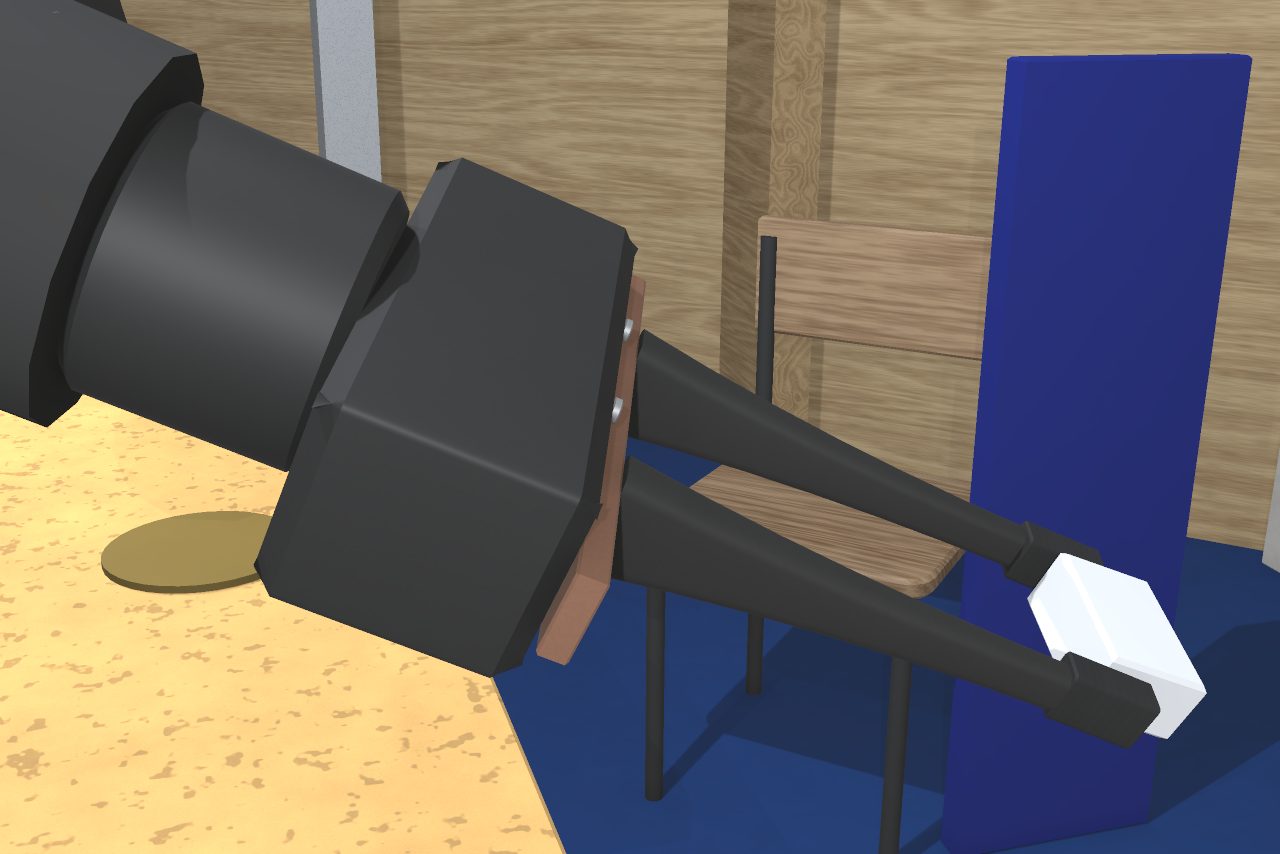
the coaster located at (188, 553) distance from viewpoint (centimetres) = 73.0
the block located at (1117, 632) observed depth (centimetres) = 29.4
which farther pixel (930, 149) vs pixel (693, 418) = pixel (930, 149)
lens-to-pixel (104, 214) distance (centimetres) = 24.3
